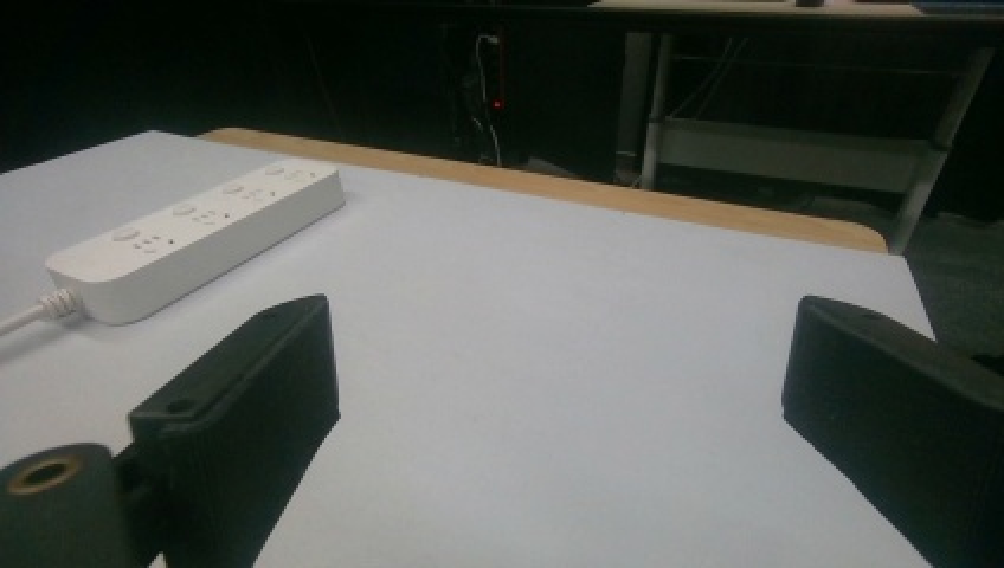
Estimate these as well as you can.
I'd like the real length of the power strip, please.
1. 196 mm
2. 414 mm
3. 93 mm
1
